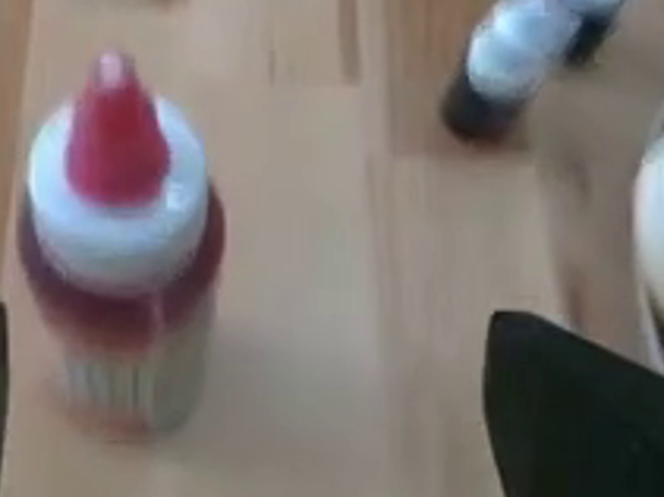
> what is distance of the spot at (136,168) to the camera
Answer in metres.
0.140 metres
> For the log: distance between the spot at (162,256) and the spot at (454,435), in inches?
4.3 inches
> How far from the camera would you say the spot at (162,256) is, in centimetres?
15.0 centimetres
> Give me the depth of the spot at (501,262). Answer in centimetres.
25.8 centimetres
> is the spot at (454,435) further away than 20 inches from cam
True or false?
false
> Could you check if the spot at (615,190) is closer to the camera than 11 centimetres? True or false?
false
